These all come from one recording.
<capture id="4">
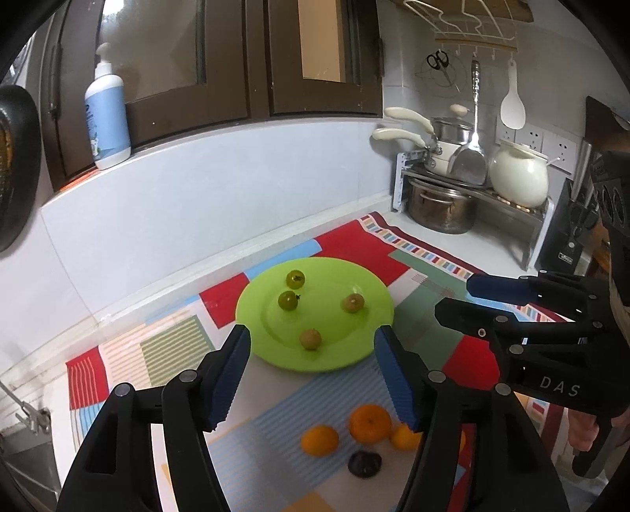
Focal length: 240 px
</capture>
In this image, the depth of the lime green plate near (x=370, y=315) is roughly 322 millimeters.
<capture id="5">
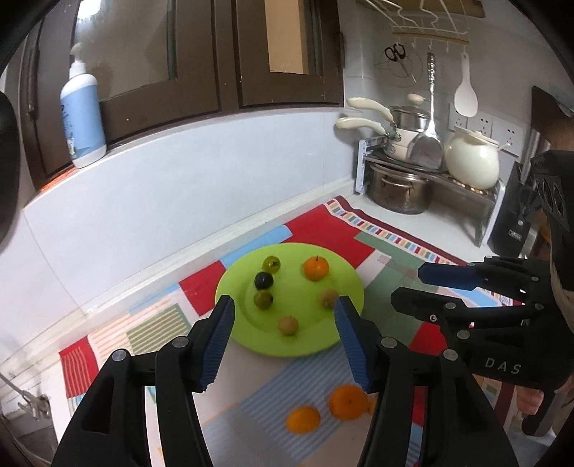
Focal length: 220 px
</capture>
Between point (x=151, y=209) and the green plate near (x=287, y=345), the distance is 270 millimeters.
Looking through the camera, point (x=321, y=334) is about 264 millimeters away.
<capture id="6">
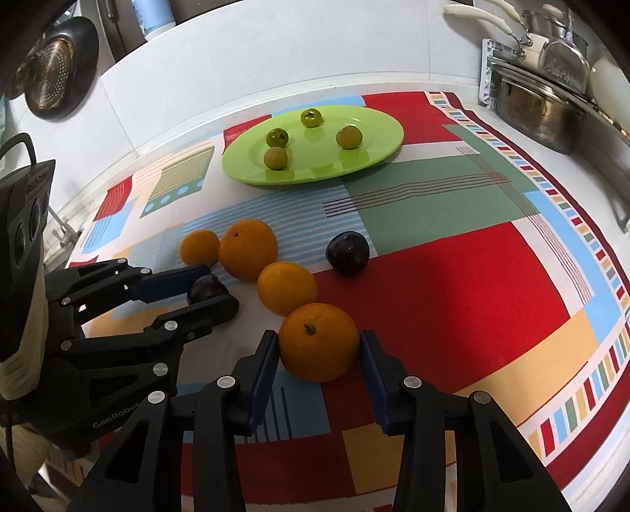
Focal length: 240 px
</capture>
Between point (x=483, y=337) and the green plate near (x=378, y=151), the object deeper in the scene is the green plate near (x=378, y=151).
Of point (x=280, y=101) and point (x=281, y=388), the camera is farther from point (x=280, y=101).
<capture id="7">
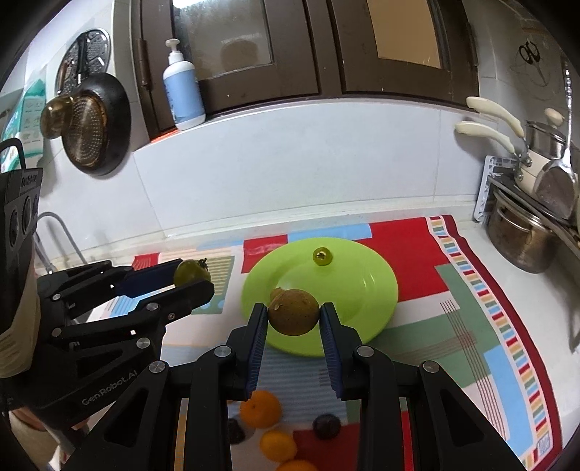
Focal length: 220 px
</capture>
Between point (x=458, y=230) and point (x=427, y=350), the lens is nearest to point (x=427, y=350).
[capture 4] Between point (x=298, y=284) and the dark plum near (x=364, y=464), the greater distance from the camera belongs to point (x=298, y=284).
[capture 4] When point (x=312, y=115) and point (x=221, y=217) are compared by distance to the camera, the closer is point (x=221, y=217).
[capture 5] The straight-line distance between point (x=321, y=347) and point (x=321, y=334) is 23 millimeters.
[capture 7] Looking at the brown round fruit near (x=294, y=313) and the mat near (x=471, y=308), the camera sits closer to the brown round fruit.
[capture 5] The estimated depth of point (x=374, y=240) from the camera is 439 millimeters.
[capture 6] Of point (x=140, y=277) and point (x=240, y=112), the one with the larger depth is point (x=240, y=112).
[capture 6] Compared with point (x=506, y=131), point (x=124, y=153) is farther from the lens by 55 millimeters.
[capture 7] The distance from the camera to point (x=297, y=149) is 348 millimeters.
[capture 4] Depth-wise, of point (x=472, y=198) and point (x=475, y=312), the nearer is point (x=475, y=312).
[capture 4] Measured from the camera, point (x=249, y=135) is 323 millimeters away.
